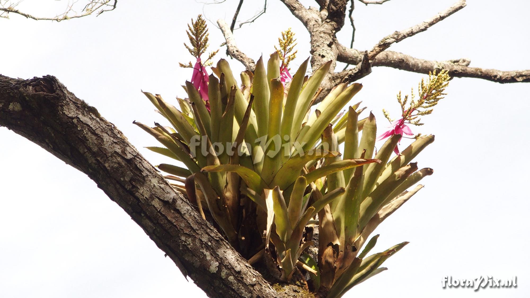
To grasp the pink flower seen at (201, 81), the gripper must open about 0.05 m.
From one end to the other, the rosette of leaves seen at (290, 171) is roughly 0.83 m.
The direct distance between the green leaf seen at (274, 132) and the rosette of leaves seen at (290, 171) works out to 0.12 m.
Looking through the camera, the rosette of leaves seen at (290, 171) is about 1.42 m away.
